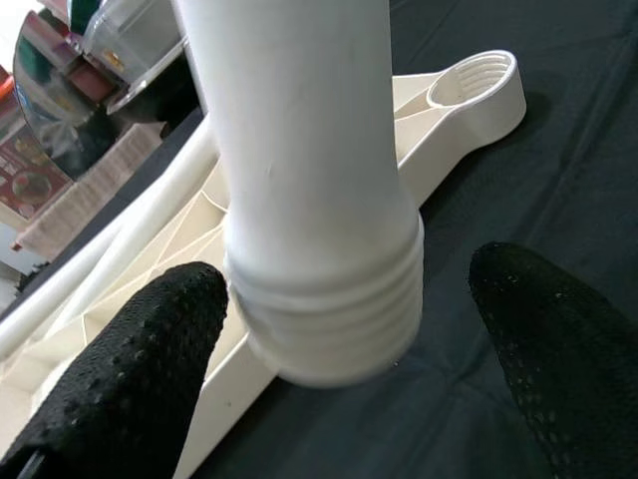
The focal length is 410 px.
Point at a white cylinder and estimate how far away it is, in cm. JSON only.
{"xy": [324, 229], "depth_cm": 7.2}
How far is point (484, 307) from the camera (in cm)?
9.3
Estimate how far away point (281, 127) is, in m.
0.065
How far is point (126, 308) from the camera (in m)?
0.076
